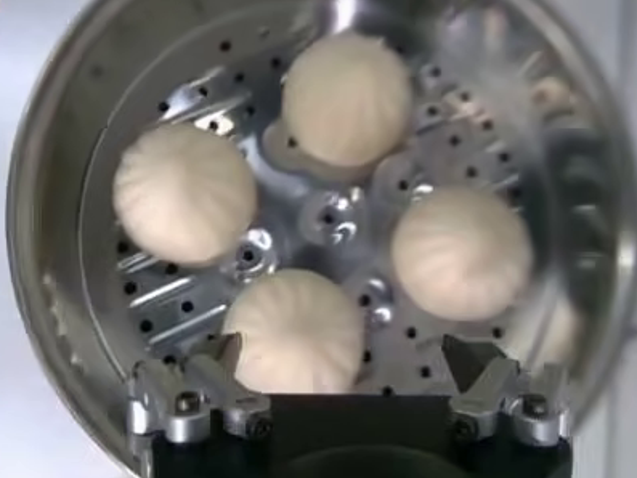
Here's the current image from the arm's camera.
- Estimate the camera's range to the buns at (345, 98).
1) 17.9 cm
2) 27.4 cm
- 2)
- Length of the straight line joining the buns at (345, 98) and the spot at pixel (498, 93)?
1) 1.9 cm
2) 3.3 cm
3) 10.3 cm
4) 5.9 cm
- 3)
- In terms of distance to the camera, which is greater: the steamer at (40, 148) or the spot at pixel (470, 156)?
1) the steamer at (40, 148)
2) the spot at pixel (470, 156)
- 2)
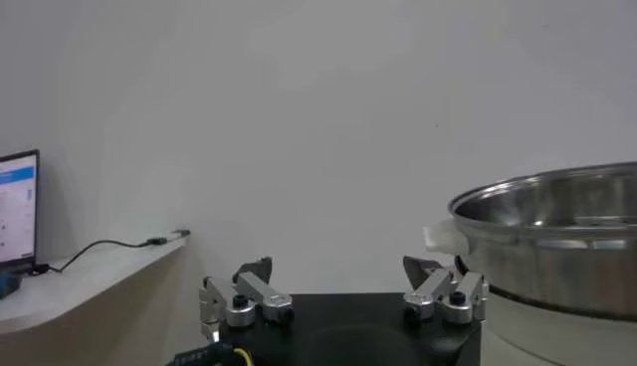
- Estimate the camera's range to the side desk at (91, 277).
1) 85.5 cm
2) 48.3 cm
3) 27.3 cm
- 2)
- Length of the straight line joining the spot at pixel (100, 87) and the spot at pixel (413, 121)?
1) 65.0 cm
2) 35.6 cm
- 1)
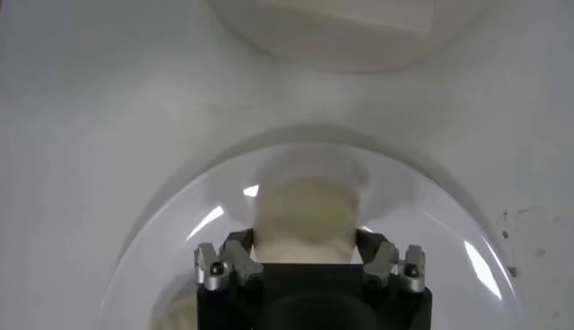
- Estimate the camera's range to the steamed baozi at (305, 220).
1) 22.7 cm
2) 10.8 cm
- 1)
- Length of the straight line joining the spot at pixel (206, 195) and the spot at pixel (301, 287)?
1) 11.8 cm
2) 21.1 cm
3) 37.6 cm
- 1)
